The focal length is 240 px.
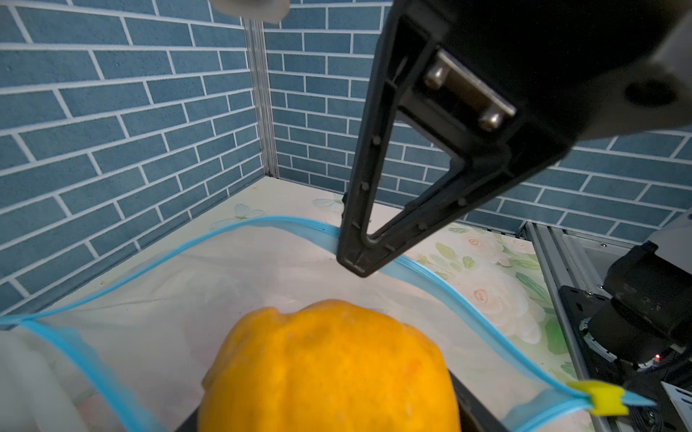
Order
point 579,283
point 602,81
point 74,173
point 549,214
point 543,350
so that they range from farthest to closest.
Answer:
1. point 549,214
2. point 579,283
3. point 74,173
4. point 543,350
5. point 602,81

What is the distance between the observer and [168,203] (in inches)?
20.60

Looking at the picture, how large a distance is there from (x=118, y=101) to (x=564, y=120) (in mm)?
570

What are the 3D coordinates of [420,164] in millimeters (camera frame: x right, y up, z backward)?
(215, 170, -617)

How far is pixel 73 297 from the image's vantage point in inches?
14.88

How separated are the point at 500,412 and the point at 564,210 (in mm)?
659

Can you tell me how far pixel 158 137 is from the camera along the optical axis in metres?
0.473

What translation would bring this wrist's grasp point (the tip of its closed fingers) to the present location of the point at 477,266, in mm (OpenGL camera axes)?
(268, -4, -365)

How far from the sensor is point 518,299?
0.402 meters

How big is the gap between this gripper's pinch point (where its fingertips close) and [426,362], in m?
0.041

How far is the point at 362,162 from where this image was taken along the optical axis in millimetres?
86

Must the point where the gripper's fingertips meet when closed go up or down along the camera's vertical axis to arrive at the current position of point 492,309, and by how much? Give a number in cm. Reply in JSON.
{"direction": "down", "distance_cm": 5.8}

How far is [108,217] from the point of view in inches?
16.90

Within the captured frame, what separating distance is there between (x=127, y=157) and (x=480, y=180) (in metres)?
0.561

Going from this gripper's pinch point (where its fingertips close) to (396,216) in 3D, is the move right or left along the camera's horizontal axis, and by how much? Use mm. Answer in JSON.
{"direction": "right", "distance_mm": 27}

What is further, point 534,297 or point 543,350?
point 534,297

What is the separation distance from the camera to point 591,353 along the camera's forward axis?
0.322m

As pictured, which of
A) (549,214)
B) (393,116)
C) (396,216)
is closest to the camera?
(393,116)

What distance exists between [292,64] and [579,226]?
779 mm

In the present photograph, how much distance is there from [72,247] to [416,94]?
55.7 cm

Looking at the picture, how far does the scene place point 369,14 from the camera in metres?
0.507

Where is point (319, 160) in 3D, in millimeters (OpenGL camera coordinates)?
(-54, 213, -732)

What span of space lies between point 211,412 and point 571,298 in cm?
53.6

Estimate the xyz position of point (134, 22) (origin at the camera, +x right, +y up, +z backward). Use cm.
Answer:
(-33.0, 32.9, -39.8)

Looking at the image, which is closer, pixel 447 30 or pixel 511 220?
pixel 447 30

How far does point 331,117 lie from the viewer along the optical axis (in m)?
0.650
